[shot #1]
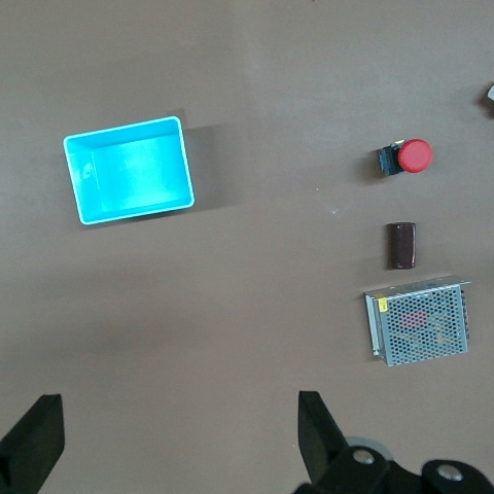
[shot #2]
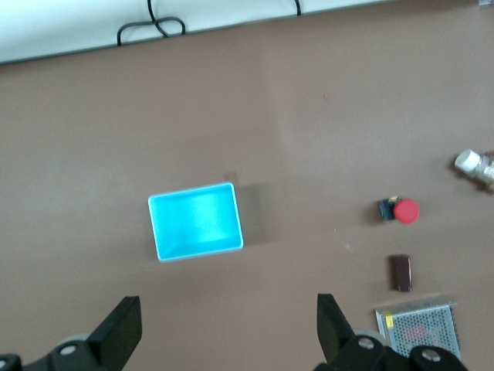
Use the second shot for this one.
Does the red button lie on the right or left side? Right
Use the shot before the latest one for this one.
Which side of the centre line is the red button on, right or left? Right
